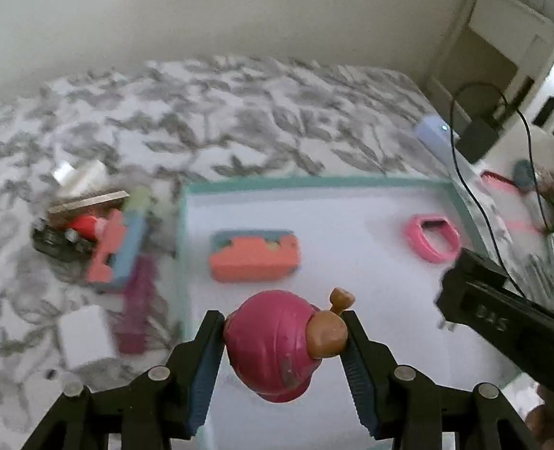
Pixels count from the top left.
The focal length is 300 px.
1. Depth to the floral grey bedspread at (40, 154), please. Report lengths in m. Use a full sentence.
Along the camera's viewing axis, the floral grey bedspread at (40, 154) is 0.275 m out.
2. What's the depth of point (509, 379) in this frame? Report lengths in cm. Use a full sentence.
Looking through the camera, point (509, 379) is about 20.4 cm away.
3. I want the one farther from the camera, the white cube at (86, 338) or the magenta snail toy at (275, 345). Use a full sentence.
In terms of distance to the camera, between the white cube at (86, 338) and the magenta snail toy at (275, 345) the larger belongs to the white cube.
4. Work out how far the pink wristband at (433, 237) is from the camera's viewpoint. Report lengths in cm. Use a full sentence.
The pink wristband at (433, 237) lies at roughly 28.6 cm from the camera.
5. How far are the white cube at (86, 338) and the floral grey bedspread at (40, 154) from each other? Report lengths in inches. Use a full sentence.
As the crow flies, the white cube at (86, 338) to the floral grey bedspread at (40, 154) is 10.3 in.
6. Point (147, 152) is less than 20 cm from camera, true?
no
